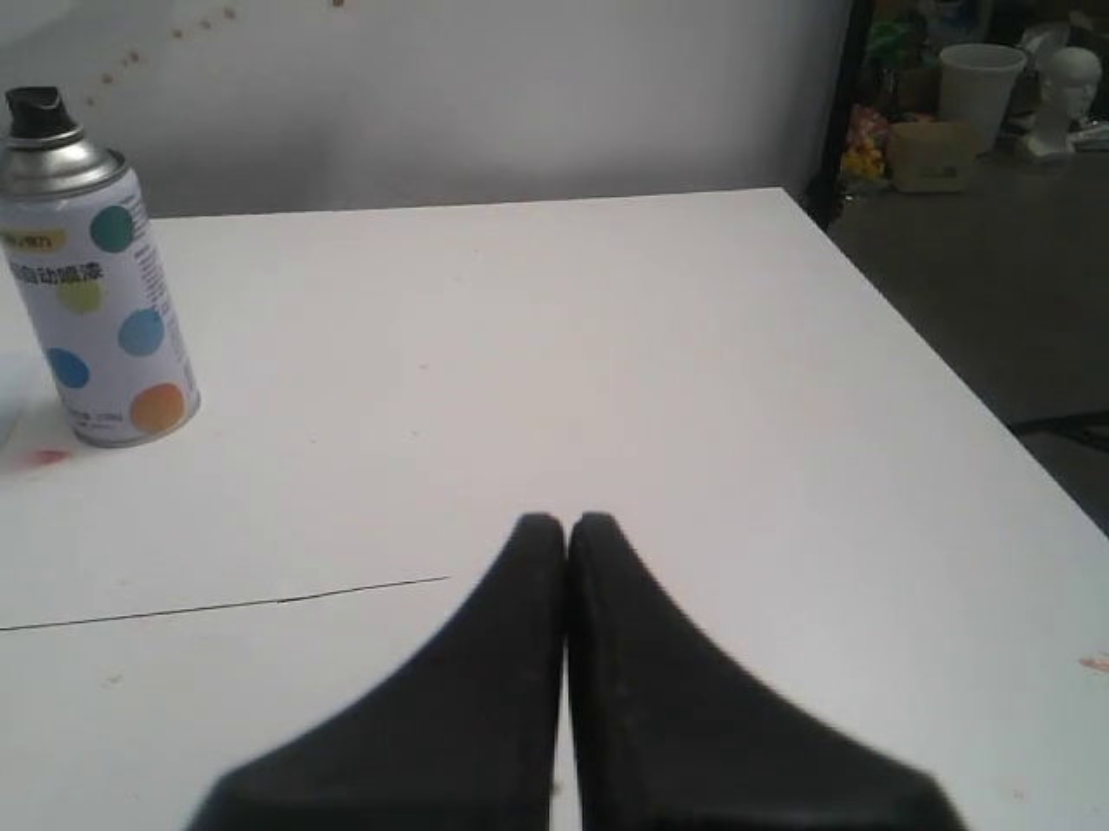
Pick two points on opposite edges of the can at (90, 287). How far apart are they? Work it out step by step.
Actual size ~ 16.9 cm
Edges: (33, 88), (135, 444)
Apparent size = sqrt((135 - 33)**2 + (444 - 88)**2) = 370 px
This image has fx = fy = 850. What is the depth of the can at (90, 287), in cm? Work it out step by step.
Depth = focal length * actual size / apparent size = 850 * 16.9 / 370 = 38.8 cm
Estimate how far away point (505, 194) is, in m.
0.780
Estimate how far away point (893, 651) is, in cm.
33.0
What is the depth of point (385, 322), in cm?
53.8
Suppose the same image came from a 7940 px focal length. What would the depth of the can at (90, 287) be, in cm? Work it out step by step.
Depth = focal length * actual size / apparent size = 7940 * 16.9 / 370 = 362.7 cm
